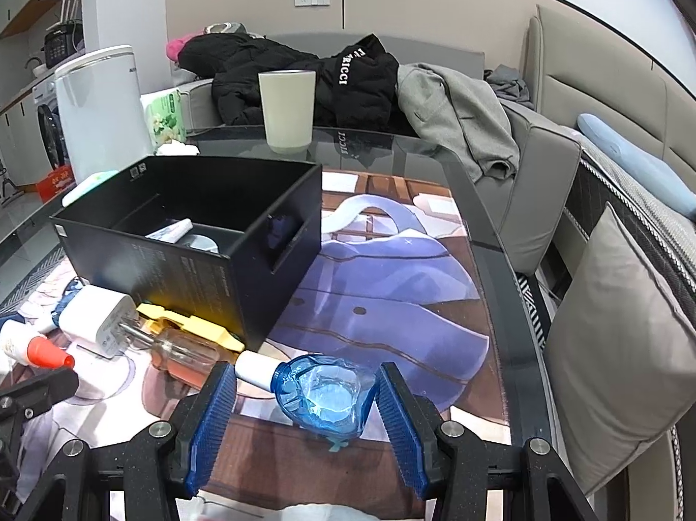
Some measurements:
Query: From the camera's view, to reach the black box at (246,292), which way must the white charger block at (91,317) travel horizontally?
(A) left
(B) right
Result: B
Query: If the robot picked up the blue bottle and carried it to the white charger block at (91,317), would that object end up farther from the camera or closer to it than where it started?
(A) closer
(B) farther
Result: B
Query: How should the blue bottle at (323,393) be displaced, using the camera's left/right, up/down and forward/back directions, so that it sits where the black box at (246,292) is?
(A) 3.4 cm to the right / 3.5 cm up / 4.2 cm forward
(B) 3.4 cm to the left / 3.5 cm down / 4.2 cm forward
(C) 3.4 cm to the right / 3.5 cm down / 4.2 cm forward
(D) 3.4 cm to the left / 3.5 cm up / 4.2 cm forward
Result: D
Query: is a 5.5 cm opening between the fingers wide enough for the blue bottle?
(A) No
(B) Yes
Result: B
